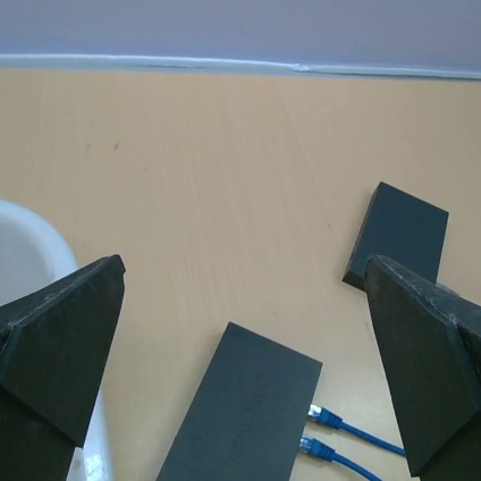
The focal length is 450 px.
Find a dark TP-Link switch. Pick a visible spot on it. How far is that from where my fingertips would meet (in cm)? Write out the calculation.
Where the fingertips would meet: at (244, 263), depth ≈ 14.9 cm
Dark TP-Link switch: at (242, 427), depth ≈ 37.1 cm
Ahead = object depth − fingertip depth = 37.1 − 14.9 = 22.2 cm
Right of the fingertips ≈ -1.1 cm
Down from the fingertips ≈ 16.2 cm
Distance = √(ahead² + right² + down²) = √(22.2² + (-1.1)² + 16.2²) = 27.5 cm
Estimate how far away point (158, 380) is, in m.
0.402
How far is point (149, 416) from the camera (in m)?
0.383
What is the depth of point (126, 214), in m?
0.502
